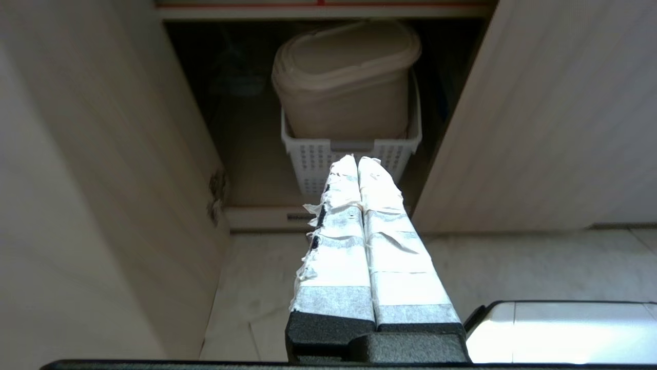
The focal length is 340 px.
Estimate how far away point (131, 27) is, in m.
0.389
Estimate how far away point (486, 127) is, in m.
0.481
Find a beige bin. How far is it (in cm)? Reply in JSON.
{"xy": [343, 65], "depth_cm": 52.7}
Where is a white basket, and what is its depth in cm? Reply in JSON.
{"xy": [313, 153], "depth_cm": 63.5}
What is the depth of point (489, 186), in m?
0.611
